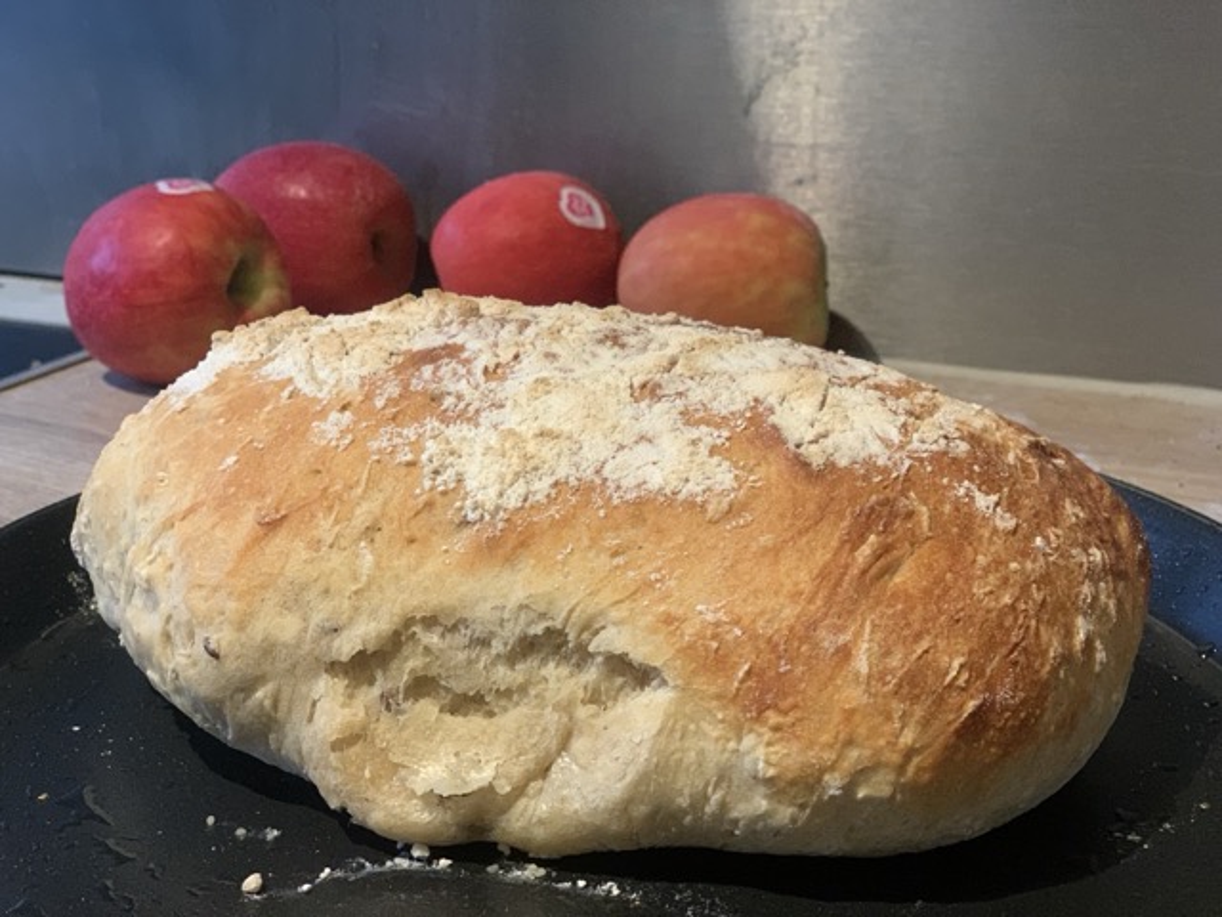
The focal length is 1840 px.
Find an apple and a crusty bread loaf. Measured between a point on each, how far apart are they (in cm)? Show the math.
Apple: pixel (168, 276), depth ≈ 61.9 cm
Crusty bread loaf: pixel (615, 583), depth ≈ 37.8 cm
Offset in the image plane ≈ 17.3 cm
Depth offset = 61.9 − 37.8 = 24.1 cm
Total distance = √(offset in the image plane² + depth offset²) = √(17.3² + 24.1²) = 29.7 cm
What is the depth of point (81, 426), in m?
0.619
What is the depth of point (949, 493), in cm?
38.7
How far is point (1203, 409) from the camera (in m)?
0.639
